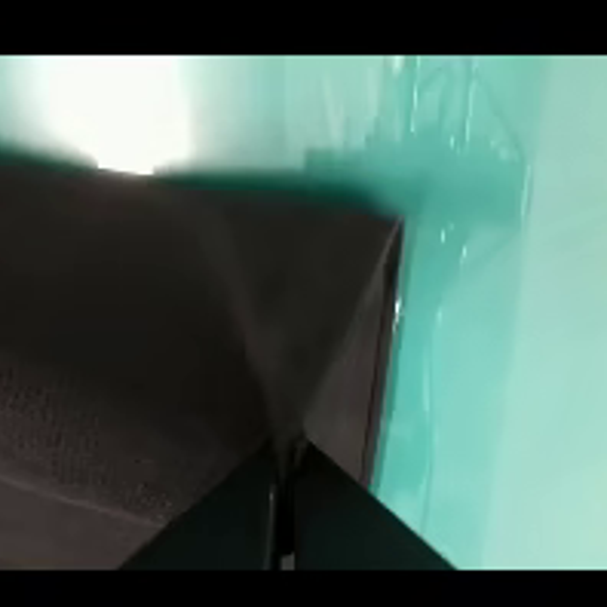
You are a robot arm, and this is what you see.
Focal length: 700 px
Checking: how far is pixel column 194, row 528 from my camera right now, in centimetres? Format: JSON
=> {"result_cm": 11.3}
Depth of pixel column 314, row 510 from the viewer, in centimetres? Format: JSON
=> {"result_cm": 12.1}
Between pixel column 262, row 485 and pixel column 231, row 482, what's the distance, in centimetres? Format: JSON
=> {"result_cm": 0.6}
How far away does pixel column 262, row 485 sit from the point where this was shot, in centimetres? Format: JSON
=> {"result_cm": 13.2}
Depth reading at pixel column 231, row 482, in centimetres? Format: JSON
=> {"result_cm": 13.2}
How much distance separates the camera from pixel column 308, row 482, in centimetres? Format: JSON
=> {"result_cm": 13.4}
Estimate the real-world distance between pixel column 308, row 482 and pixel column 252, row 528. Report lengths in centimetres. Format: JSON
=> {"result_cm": 2.0}
